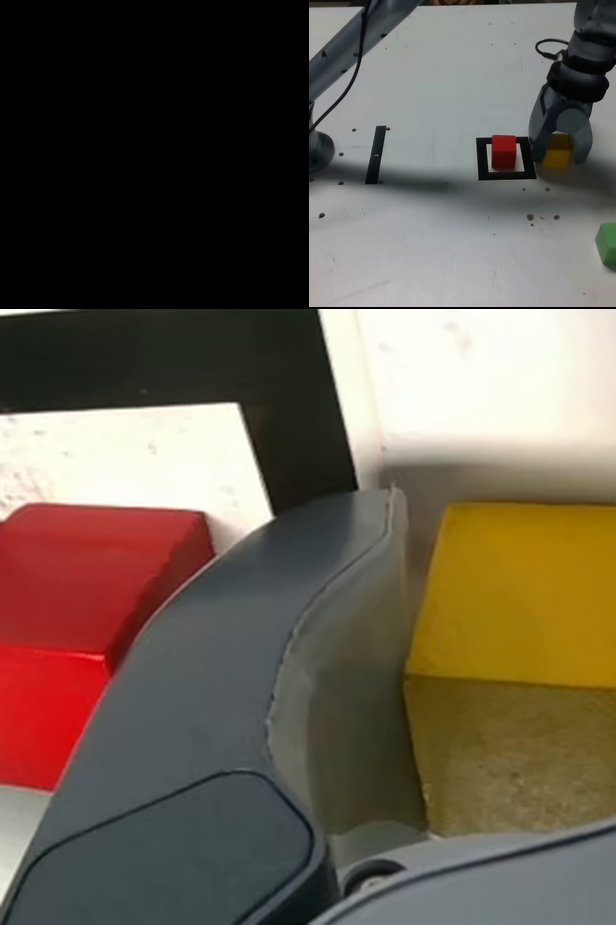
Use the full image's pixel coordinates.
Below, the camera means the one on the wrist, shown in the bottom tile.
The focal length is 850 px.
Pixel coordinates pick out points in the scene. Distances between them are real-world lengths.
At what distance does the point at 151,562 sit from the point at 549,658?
75 millimetres

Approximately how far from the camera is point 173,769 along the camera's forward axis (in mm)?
80

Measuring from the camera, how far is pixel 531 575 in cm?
12.3

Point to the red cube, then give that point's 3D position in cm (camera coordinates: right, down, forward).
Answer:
(57,623), at (-4.1, 0.1, 14.5)

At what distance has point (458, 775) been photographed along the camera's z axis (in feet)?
0.413

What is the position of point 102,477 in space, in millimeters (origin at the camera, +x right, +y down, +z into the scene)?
(-38, -27, 166)

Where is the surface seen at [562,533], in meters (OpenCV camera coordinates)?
(0.040, -0.013, 0.130)

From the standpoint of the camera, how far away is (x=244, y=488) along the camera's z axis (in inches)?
6.17

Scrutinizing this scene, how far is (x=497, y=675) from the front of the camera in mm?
112

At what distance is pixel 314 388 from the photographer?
0.138 m

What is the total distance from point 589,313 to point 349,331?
0.119ft

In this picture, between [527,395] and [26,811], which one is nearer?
[527,395]

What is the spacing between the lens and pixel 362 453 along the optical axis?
0.473 feet

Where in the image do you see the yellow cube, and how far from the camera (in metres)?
(553,602), 0.119 metres

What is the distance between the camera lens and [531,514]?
5.33 inches

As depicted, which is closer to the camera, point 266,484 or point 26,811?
point 266,484

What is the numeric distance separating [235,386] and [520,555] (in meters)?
0.055

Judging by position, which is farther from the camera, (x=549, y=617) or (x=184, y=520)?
(x=184, y=520)
